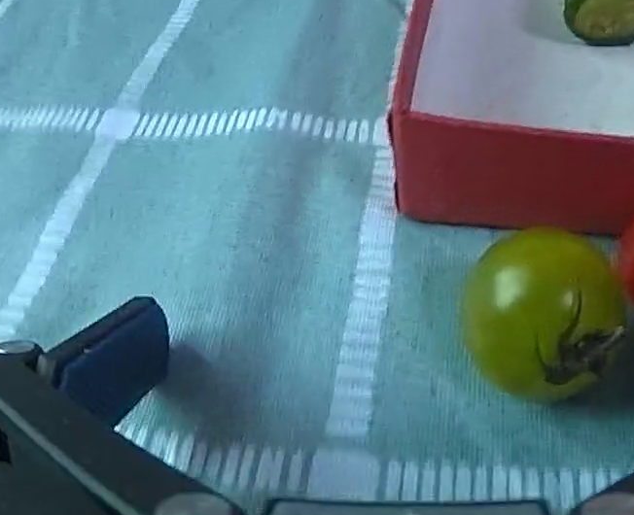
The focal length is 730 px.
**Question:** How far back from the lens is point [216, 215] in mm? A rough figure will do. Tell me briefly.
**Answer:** Close to 192 mm.

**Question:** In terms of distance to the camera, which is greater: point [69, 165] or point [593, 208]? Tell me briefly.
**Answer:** point [69, 165]

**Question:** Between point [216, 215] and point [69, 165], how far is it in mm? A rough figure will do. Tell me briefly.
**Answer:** My estimate is 56 mm.

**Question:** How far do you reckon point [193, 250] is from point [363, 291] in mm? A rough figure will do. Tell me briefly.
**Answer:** Around 46 mm, point to point.

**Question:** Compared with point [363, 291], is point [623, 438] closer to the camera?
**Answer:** yes

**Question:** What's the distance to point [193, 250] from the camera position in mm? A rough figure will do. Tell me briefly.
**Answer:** 185 mm or so.

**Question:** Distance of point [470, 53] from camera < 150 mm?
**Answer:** no

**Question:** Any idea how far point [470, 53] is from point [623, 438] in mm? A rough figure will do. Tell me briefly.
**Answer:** Around 139 mm, point to point.

